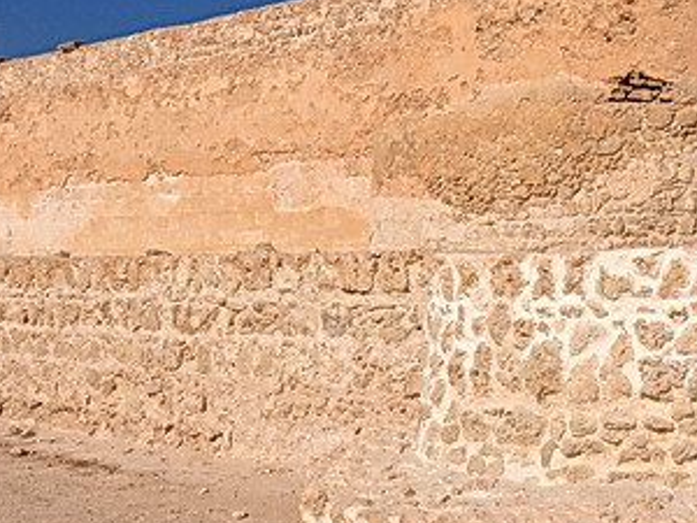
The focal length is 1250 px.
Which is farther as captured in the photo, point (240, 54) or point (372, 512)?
point (240, 54)

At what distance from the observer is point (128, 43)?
1642cm

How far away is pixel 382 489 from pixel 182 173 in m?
10.4

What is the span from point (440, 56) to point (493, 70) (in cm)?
57

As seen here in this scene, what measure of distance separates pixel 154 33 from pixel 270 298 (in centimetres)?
804

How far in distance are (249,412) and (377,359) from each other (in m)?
1.35

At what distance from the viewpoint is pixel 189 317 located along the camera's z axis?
31.2 ft

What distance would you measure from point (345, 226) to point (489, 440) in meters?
7.77

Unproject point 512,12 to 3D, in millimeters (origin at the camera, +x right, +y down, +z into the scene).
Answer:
(1182, -1802, 8922)

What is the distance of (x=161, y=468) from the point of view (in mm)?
9139

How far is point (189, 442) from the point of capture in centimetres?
947

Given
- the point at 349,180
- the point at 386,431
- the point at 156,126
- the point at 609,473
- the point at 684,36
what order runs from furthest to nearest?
the point at 156,126
the point at 349,180
the point at 684,36
the point at 386,431
the point at 609,473

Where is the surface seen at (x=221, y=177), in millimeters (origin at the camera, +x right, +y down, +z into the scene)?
(-1478, -994, 14968)

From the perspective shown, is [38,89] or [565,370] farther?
[38,89]

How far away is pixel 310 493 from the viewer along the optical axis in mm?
5755

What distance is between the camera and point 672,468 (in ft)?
17.0

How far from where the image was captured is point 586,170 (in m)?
8.55

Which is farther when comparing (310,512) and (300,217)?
(300,217)

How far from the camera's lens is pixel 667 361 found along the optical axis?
5181 mm

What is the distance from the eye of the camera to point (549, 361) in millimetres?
5433

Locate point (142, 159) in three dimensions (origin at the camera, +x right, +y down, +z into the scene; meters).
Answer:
(-2.57, -1.30, 16.10)

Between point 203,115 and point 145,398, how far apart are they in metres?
5.92

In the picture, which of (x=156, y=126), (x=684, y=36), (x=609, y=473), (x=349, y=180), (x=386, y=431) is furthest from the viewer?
(x=156, y=126)
